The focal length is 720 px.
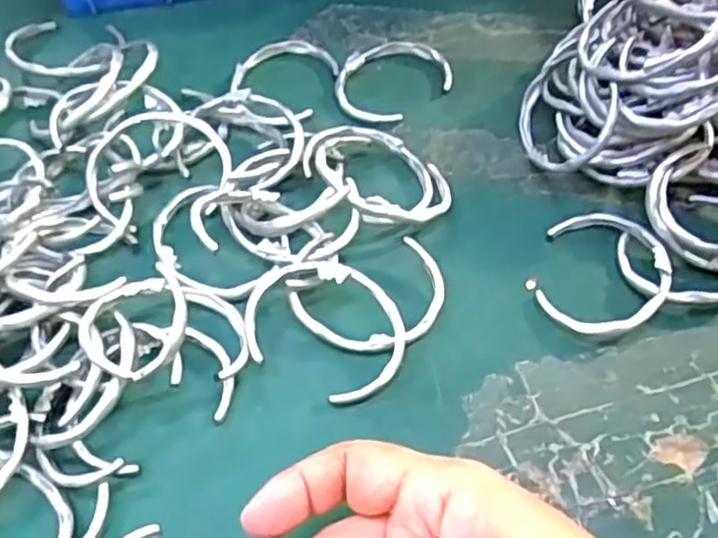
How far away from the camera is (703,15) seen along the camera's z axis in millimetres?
317

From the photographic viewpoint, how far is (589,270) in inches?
13.03

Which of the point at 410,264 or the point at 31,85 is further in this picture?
the point at 31,85

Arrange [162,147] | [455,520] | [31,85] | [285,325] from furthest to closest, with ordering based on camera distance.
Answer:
[31,85], [162,147], [285,325], [455,520]

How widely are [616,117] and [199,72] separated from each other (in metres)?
0.230

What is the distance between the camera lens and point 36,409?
284 millimetres

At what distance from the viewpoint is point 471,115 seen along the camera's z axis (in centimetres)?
39.3

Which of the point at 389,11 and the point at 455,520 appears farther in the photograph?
the point at 389,11

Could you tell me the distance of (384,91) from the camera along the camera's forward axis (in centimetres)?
40.2

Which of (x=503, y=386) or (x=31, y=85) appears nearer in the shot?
(x=503, y=386)

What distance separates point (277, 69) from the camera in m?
0.415

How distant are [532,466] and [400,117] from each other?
194 mm

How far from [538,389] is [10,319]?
0.711ft

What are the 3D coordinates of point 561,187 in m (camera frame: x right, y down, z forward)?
(0.101, -0.041, 0.362)

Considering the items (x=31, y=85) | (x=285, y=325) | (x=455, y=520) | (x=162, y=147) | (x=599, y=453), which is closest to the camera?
(x=455, y=520)

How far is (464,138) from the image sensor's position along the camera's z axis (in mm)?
383

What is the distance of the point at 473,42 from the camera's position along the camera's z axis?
0.428m

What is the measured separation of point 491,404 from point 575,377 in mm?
38

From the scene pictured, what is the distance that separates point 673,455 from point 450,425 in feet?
0.280

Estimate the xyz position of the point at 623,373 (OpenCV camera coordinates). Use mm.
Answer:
(110, 43, 301)

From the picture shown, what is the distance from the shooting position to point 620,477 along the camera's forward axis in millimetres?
275

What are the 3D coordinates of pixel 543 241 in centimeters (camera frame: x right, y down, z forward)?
(8.7, -1.3, 34.1)

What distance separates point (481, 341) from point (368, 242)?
73mm
